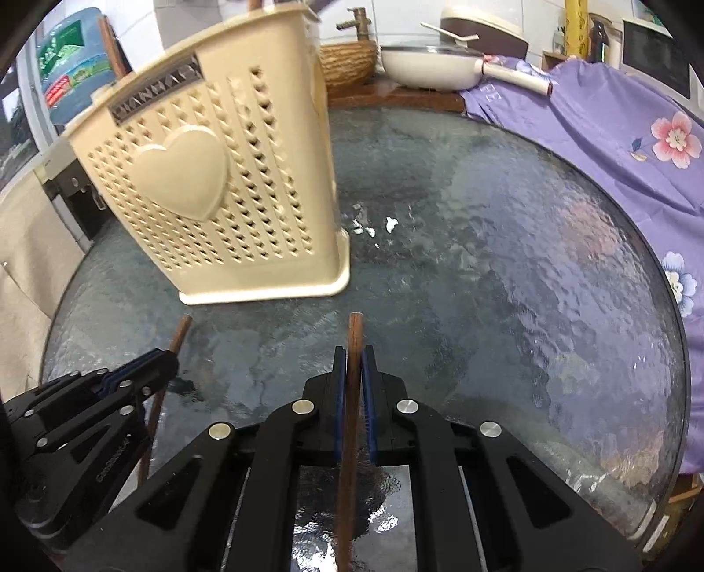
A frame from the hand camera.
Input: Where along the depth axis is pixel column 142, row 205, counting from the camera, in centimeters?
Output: roughly 11.0 cm
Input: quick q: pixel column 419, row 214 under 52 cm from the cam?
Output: yes
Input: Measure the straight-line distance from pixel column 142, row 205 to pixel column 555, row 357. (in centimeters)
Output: roughly 25.1 cm
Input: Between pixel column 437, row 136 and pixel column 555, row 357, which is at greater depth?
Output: pixel column 437, row 136
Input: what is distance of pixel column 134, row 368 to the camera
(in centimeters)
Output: roughly 10.6 cm
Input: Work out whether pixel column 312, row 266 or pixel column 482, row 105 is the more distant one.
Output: pixel column 482, row 105
